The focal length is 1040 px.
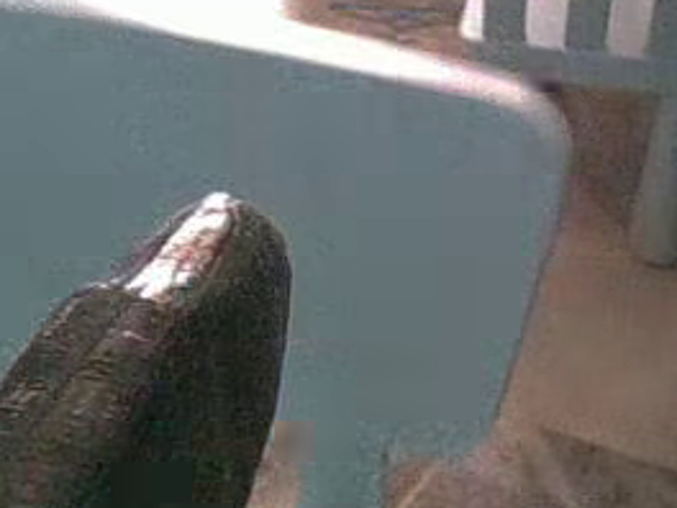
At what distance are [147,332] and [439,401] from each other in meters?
0.43

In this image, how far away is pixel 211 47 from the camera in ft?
1.49

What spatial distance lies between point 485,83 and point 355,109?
5.5 centimetres

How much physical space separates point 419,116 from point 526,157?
48 millimetres

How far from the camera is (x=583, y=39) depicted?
112.8 centimetres

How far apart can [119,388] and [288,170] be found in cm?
39.6

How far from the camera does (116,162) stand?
49.4cm

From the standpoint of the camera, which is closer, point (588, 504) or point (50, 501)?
point (50, 501)

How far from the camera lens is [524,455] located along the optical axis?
1.08 meters

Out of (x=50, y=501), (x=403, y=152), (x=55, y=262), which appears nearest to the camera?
(x=50, y=501)

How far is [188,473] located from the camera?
0.08 meters

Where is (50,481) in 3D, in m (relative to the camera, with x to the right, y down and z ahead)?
(-0.016, 0.013, 0.066)

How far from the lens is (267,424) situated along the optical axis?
0.10 metres

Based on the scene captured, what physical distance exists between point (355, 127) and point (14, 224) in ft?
0.60

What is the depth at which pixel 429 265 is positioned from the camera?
46.2 centimetres

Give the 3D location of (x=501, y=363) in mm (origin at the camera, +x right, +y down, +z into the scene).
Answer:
(74, 49, 475)

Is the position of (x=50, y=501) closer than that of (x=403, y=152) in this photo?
Yes

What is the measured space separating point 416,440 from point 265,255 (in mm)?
427

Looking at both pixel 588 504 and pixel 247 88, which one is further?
pixel 588 504

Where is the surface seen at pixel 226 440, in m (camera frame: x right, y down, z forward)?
(-0.009, 0.015, 0.089)

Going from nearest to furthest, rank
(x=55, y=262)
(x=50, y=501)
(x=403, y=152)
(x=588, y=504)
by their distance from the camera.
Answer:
(x=50, y=501) → (x=403, y=152) → (x=55, y=262) → (x=588, y=504)

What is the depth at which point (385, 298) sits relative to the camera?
47.9 cm

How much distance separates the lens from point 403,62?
439mm
